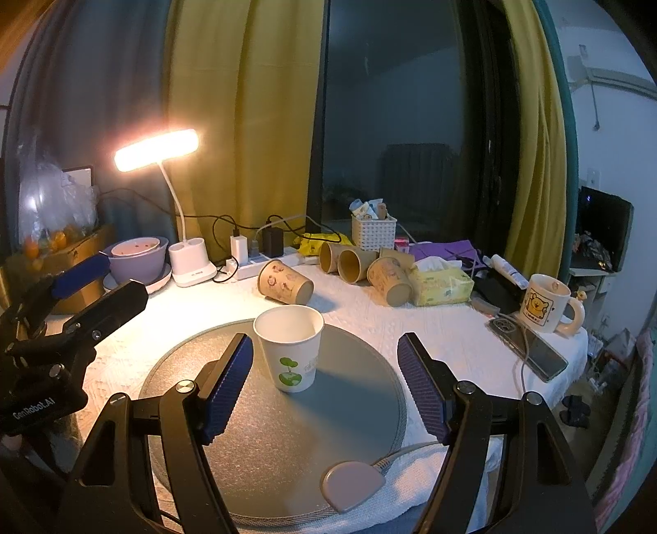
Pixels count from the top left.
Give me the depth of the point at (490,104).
0.760 metres
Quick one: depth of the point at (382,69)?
0.668 metres
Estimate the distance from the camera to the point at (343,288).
0.512 metres
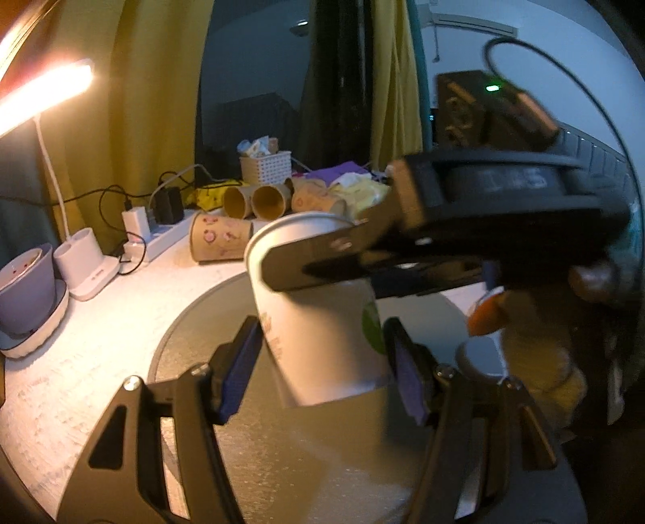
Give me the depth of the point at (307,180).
0.502 metres
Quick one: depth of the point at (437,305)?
0.250 metres
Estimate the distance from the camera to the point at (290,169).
0.573 metres
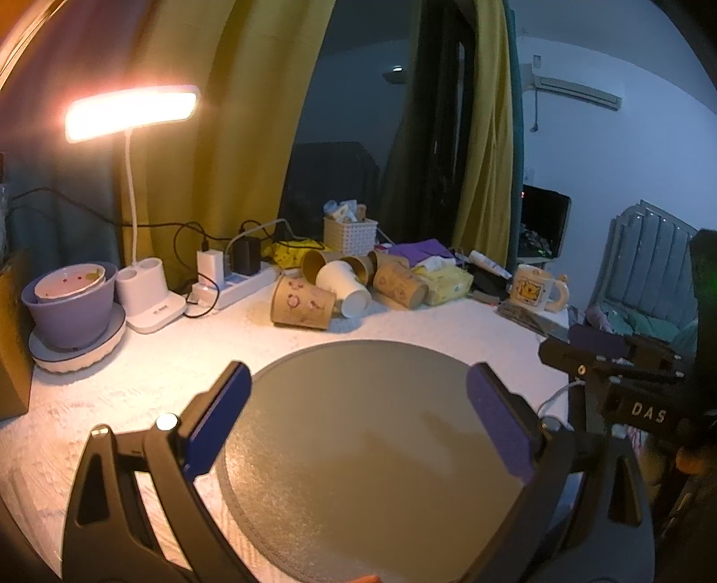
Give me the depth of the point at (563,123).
1.398 metres
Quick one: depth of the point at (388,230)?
1.296 metres
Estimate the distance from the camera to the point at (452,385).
0.297 metres
